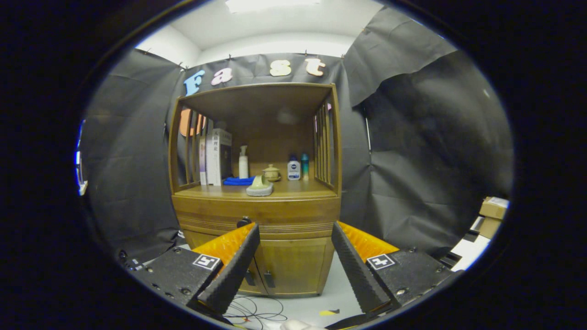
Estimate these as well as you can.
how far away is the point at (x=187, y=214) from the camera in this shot 14.0 in.
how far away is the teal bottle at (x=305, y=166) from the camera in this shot 28.7 in.
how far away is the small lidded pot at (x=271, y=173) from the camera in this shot 26.2 in.
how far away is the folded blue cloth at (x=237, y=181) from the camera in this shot 22.8 in.
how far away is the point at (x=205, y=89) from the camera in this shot 40.2 in.
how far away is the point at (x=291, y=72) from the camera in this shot 42.5 in.
